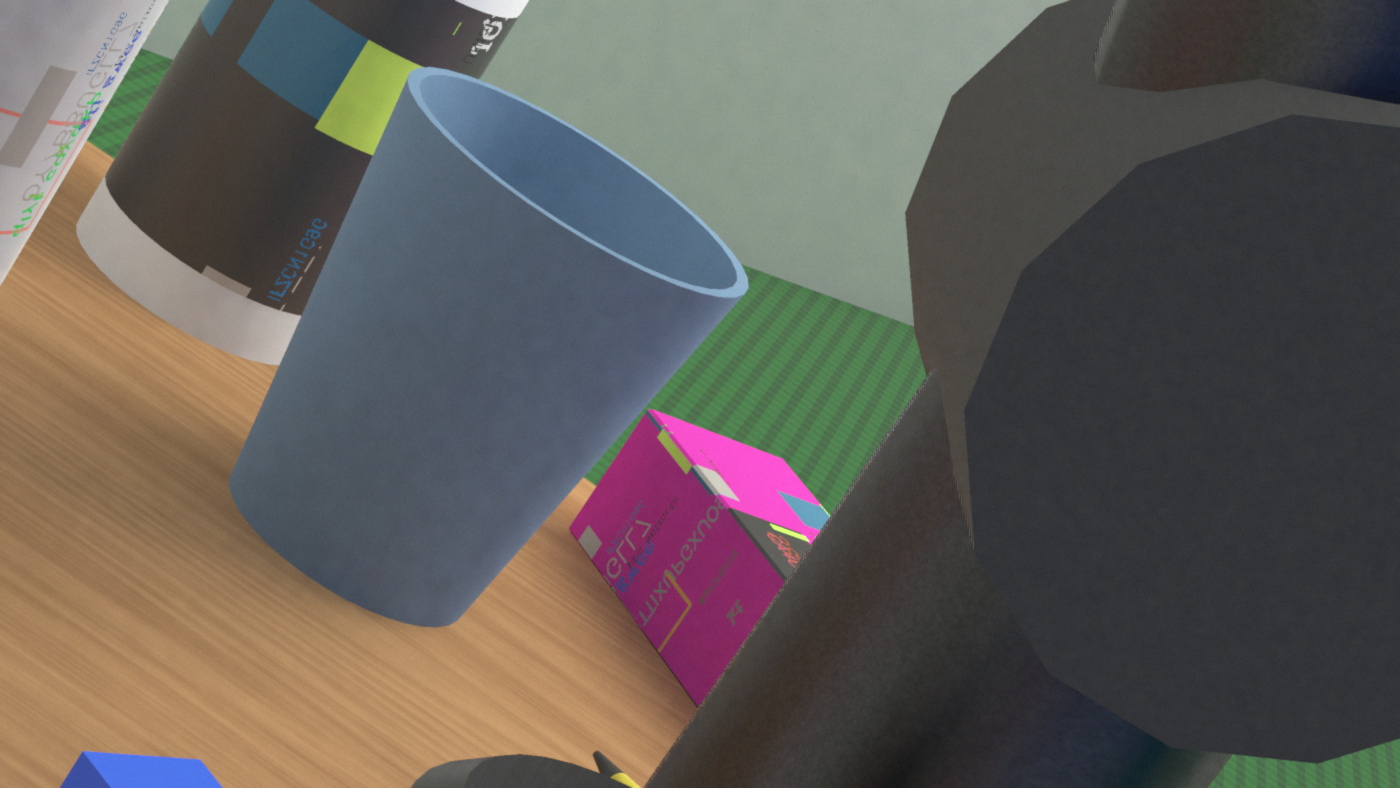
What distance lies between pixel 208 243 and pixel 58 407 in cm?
9.0

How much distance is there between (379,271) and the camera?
26.75 inches

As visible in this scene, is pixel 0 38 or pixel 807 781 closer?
pixel 807 781

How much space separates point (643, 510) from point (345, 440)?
12.9 cm

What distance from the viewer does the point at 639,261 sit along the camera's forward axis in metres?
0.738

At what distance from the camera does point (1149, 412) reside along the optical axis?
13.98 inches

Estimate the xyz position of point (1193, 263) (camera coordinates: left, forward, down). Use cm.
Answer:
(-5.4, 35.0, -1.4)

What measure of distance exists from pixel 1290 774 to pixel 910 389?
79.8cm

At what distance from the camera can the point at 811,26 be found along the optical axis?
4.052 metres

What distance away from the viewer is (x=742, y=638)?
0.758 meters

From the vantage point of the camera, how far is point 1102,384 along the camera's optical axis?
0.354 meters

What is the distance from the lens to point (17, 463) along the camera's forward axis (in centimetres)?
66.2

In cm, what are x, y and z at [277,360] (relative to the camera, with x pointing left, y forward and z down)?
(10.5, 80.0, -0.8)

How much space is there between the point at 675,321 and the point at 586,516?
145 millimetres

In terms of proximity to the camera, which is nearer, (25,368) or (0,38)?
(0,38)

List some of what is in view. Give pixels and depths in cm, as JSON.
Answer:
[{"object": "cup", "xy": [471, 348], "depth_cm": 67.2}]

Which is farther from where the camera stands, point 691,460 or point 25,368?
point 691,460

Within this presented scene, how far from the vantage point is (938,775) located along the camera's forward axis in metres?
0.383
